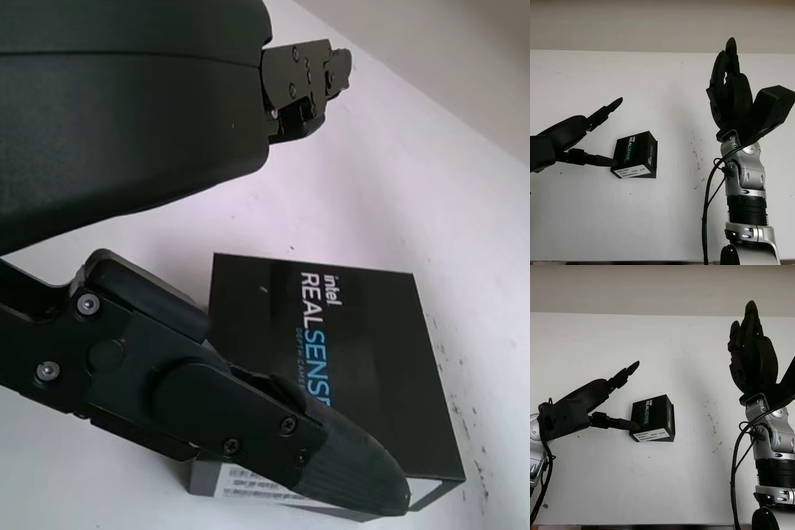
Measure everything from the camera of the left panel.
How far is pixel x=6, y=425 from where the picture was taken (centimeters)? 16.1
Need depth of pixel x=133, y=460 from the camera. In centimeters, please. 18.4
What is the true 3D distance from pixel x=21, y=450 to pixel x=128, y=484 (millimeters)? 42
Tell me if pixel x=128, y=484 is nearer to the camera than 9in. Yes.
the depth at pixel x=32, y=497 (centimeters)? 15.6
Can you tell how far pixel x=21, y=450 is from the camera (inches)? 6.3
